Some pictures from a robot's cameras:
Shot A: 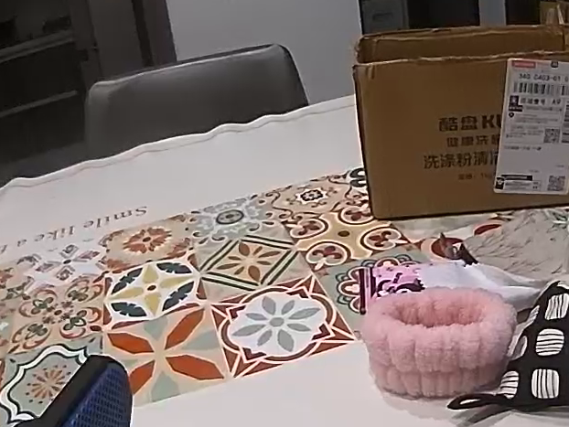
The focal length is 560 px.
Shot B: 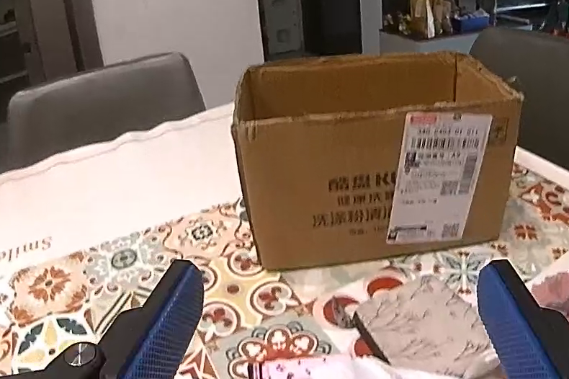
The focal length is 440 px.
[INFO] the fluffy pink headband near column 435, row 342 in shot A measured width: 3 inches
